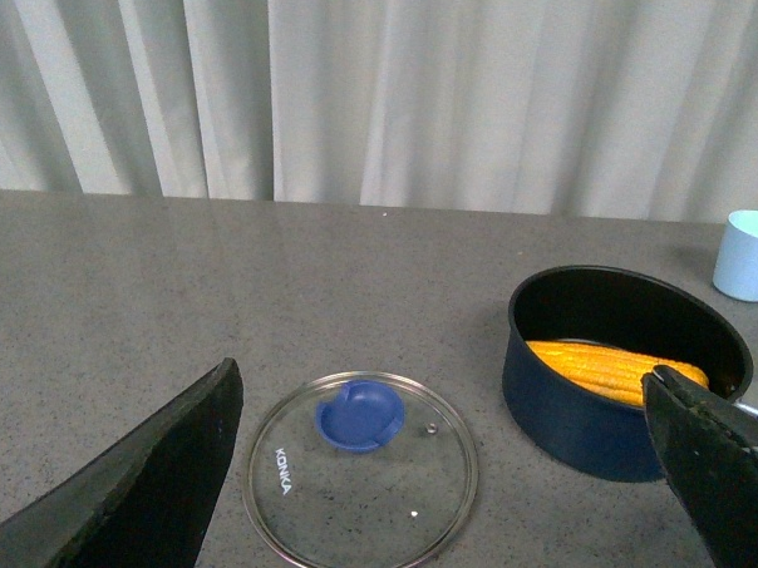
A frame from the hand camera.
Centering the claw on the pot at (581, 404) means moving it 0.114 metres right and 0.163 metres down.
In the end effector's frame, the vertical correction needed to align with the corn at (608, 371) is 0.179 metres down.
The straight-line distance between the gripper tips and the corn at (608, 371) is 0.314 metres.
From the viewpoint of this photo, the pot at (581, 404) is 0.321 metres away.
